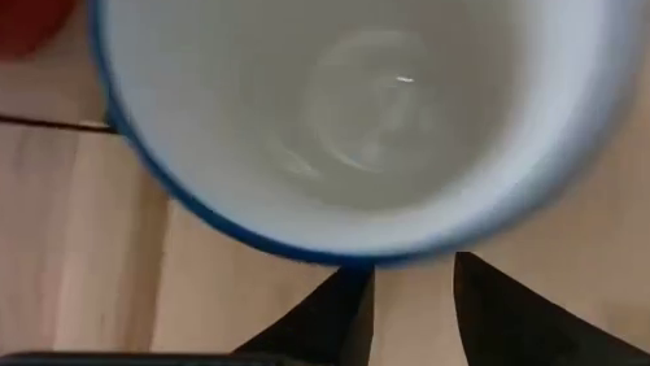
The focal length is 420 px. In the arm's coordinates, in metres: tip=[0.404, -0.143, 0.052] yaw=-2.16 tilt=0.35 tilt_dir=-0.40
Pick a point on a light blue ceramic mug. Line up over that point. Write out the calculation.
Light blue ceramic mug: at (366, 104)
Going straight down, the gripper lands at: (418, 245)
Offset right in the picture ≈ -0.019 m
Offset up in the picture ≈ 0.056 m
Picture right, in the arm's axes = (cos(yaw), sin(yaw)) = (cos(-2.16), sin(-2.16)) = (-0.556, -0.831)
Picture up, in the arm's axes = (-sin(yaw), cos(yaw)) = (0.831, -0.556)
Move = offset right × picture right + offset up × picture up = -0.019 × (-0.556, -0.831) + 0.056 × (0.831, -0.556) = (0.057, -0.015) m
Target = tip + move = (0.404, -0.143) + (0.057, -0.015) = (0.461, -0.158) m
Length of the move = √(0.057² + (-0.015)²) = 0.059 m
Lined up before moving (within 0.02 m)? 0.059 ≥ 0.02, so no
